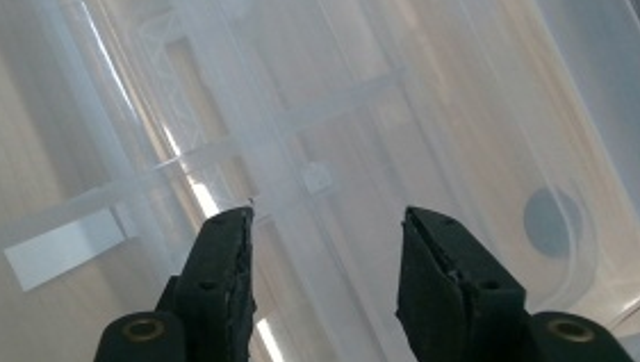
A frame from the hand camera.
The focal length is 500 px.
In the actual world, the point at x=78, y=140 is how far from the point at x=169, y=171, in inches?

The Euclidean distance from the point at x=78, y=140 to the point at x=169, y=171 measures 1.9 inches.

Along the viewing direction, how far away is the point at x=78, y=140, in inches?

The point at x=78, y=140 has a depth from the camera of 9.6 inches.

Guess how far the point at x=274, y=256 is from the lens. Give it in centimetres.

The point at x=274, y=256 sits 28.0 centimetres from the camera.

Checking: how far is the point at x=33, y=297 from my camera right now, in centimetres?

The camera is separated from the point at x=33, y=297 by 22.2 centimetres.

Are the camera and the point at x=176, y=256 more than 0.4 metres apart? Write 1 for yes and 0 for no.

0

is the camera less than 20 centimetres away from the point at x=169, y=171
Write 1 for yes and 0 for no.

0

